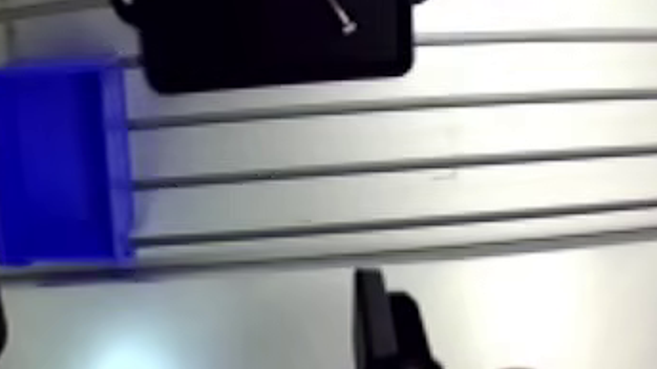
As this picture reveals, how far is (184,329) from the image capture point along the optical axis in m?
0.609

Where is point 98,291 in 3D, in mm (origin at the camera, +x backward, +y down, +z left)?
(-593, 90, 194)

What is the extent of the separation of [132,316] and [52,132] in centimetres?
17.0

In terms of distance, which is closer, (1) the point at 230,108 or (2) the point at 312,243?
(1) the point at 230,108

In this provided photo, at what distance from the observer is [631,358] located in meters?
0.647

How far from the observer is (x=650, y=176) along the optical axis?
0.602 meters

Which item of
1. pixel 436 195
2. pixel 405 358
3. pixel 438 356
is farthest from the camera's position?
pixel 438 356

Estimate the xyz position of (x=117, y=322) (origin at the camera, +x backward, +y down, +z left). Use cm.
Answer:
(-60.4, 11.8, 18.1)

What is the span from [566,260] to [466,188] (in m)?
0.112

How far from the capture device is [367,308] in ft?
0.475

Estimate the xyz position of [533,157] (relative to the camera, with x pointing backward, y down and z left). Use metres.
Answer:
(-0.594, -0.023, -0.171)

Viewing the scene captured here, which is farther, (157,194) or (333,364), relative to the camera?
(333,364)

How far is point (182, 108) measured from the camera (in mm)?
561

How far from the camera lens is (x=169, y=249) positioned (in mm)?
599

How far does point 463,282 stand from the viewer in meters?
0.606

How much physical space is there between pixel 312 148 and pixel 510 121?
6.37 inches

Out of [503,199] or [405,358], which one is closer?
[405,358]

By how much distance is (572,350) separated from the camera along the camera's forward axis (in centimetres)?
63.9

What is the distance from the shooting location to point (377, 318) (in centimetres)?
14.1

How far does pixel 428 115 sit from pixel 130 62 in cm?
23.7

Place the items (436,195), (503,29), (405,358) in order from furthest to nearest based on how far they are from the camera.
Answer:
(436,195) → (503,29) → (405,358)

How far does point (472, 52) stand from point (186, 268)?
292 millimetres

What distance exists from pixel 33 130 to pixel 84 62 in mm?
110
